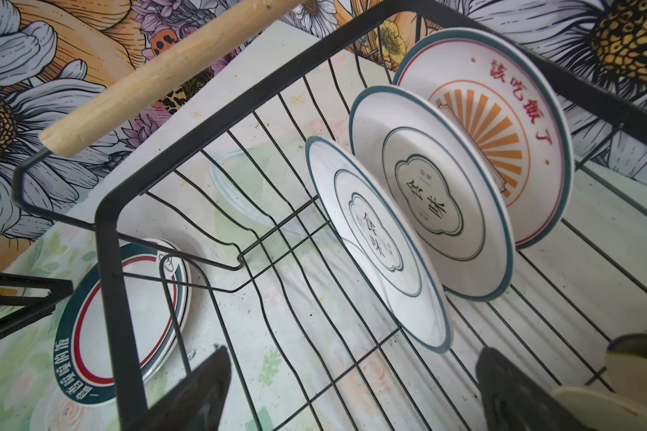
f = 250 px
In the gripper's forward direction, the gap from the tips to the wooden handle at 239,24 measures 0.151m.
To line up with the wooden handle at 239,24, the gripper must shift left.
In the eye-in-hand camera, the up/down gap between the gripper's aim and the wooden handle at 239,24 is 0.121m up.
